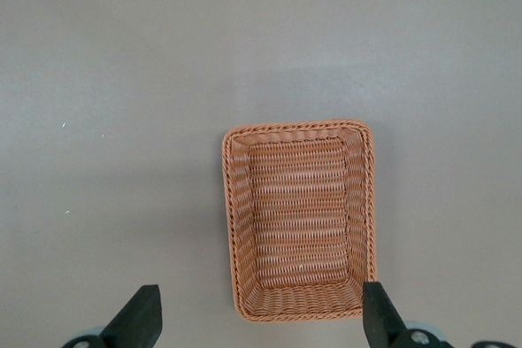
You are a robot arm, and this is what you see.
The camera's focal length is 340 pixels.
Q1. Distance between end-effector fingertips and the brown basket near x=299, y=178? Roughly is fine.
A1. 45 centimeters

